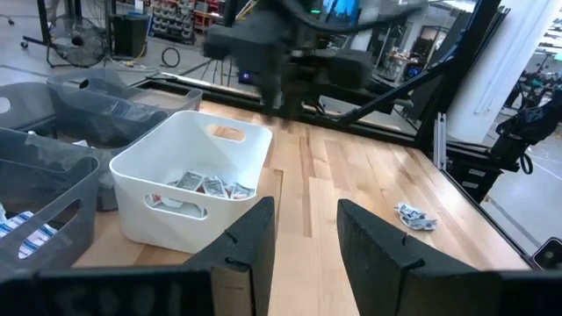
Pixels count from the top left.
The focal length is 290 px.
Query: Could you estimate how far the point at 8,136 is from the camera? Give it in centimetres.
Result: In this image, the depth of the point at 8,136 is roughly 32.5 cm.
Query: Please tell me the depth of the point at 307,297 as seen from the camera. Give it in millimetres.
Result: The range from the camera to the point at 307,297 is 308 mm.
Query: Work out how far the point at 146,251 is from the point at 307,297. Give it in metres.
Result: The point at 146,251 and the point at 307,297 are 0.185 m apart.
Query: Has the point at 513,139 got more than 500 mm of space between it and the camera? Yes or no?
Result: Yes
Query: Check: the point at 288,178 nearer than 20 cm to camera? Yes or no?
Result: No
